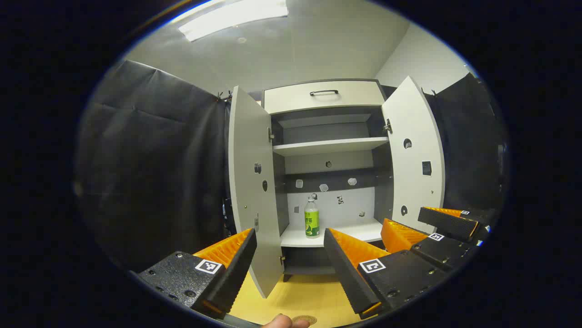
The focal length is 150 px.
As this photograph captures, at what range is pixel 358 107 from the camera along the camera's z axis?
1.586ft

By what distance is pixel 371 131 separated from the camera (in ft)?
2.11

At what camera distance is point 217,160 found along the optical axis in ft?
2.73

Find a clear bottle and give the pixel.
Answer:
(311,217)

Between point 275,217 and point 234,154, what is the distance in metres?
0.32

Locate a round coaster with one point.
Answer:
[311, 319]

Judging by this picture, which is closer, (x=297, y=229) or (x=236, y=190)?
(x=236, y=190)

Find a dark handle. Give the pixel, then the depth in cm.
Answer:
[324,92], 50.2 cm

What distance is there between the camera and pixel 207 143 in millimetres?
764

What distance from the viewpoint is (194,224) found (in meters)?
0.56

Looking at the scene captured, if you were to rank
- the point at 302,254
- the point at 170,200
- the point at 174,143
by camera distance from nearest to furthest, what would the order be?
the point at 170,200, the point at 174,143, the point at 302,254

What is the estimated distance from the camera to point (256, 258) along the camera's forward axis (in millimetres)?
317

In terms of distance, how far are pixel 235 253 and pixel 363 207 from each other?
0.76m

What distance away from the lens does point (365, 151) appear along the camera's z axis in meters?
0.70

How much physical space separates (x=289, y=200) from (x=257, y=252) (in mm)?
448

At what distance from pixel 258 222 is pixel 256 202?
6.3cm

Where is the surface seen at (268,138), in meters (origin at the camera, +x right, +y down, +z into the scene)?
(-0.080, -0.114, 0.511)

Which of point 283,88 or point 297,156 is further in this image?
point 297,156

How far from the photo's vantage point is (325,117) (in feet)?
2.05

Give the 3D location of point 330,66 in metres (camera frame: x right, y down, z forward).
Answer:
(0.619, -1.763, 1.696)
